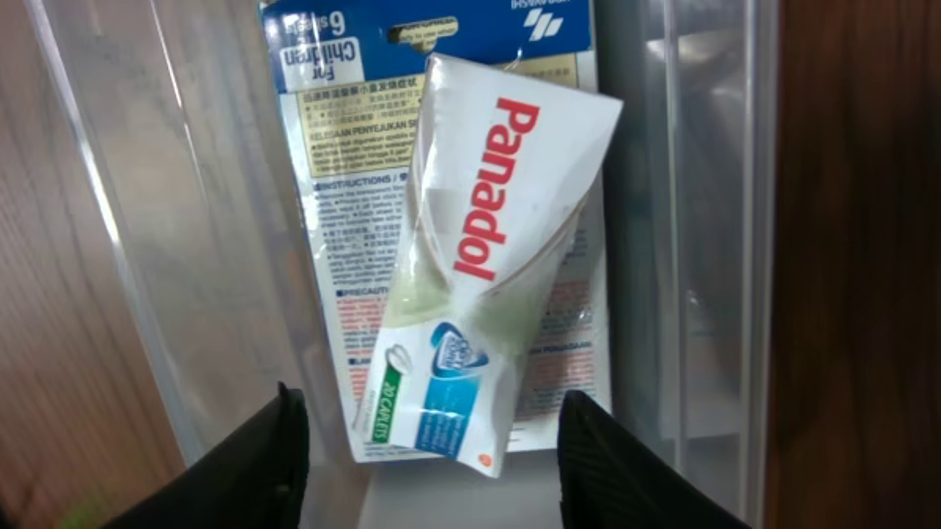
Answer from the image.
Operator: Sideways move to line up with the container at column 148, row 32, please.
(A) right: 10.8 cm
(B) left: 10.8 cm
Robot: (B)
